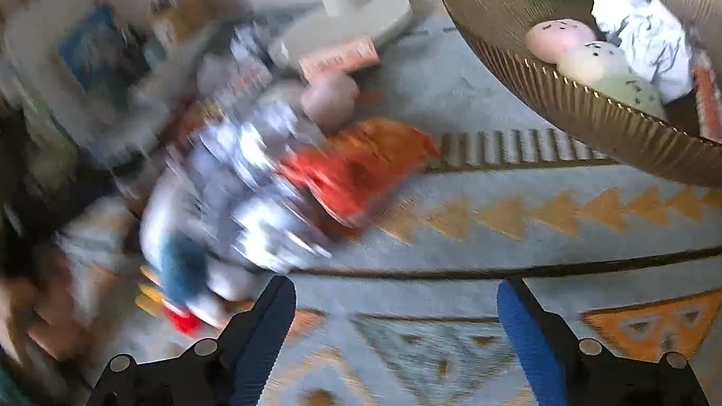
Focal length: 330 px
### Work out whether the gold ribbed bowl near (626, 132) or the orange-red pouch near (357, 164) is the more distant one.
orange-red pouch

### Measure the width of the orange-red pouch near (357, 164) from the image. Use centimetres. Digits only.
3.8

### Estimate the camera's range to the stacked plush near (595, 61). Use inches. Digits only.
5.9

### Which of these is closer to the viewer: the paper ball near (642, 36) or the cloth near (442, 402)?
cloth

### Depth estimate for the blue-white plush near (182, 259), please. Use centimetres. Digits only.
13.2

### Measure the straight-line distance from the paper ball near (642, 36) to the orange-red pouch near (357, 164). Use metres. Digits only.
0.187

